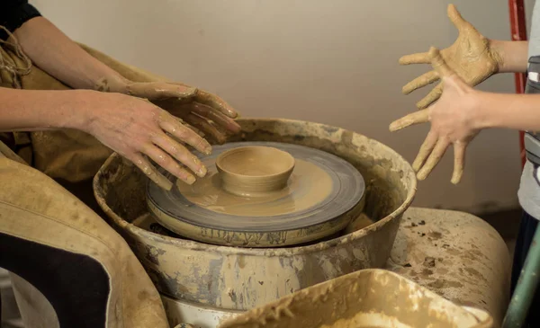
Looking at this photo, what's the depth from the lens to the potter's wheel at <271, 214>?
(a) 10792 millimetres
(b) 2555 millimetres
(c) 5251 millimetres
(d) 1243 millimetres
(d)
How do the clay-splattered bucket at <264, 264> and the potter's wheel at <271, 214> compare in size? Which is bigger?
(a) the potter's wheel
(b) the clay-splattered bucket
(b)
